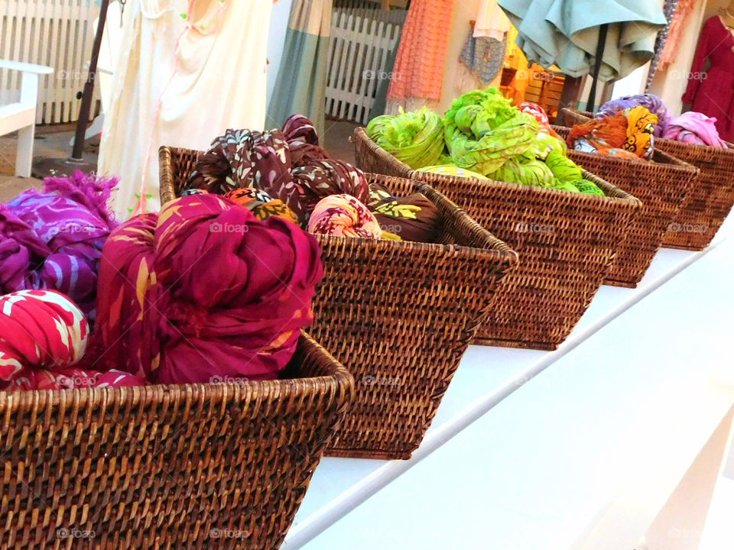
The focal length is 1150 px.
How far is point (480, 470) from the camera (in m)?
1.59
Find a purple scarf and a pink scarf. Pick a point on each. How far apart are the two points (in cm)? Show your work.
Purple scarf: at (634, 102), depth ≈ 270.5 cm
Pink scarf: at (694, 130), depth ≈ 270.3 cm
Difference in the image plane ≈ 15.4 cm
Depth difference = 270.5 - 270.3 = 0.2 cm
Total distance = √(difference in the image plane² + depth difference²) = √(15.4² + 0.2²) = 15.4 cm
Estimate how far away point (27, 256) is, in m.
1.36
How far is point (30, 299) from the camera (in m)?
1.27
